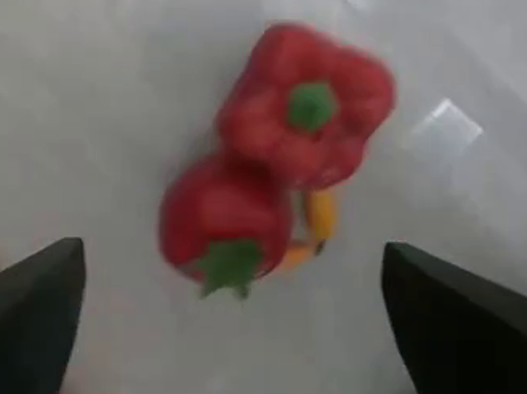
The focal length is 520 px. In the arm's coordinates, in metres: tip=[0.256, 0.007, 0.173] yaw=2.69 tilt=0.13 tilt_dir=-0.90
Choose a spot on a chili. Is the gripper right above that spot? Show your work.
Chili: pixel (316, 218)
Spot straight below the gripper: (247, 136)
Offset right in the image ~ 0.039 m
Offset up in the image ~ -0.059 m
Image right, in the arm's axes = (cos(yaw), sin(yaw)) = (cos(2.69), sin(2.69)) = (-0.900, 0.436)
Image up, in the arm's axes = (-sin(yaw), cos(yaw)) = (-0.436, -0.900)
Move = offset right * image right + offset up * image up = 0.039 * (-0.900, 0.436) + (-0.059) * (-0.436, -0.900) = (-0.009, 0.070) m
New position = tip + move = (0.256, 0.007) + (-0.009, 0.070) = (0.247, 0.077) m
Length of the move = sqrt((-0.009)**2 + 0.070**2) = 0.071 m
Lined up (within 0.02 m)? 0.071 >= 0.02, so no
